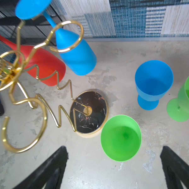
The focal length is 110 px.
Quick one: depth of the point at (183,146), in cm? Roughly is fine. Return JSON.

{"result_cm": 28}

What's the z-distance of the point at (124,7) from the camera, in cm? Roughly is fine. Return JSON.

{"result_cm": 40}

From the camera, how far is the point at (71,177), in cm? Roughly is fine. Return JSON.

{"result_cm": 38}

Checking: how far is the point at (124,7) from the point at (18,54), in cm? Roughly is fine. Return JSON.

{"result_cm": 41}

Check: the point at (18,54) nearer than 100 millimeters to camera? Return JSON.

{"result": false}

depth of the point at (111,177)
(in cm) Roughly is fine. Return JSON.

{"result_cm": 34}

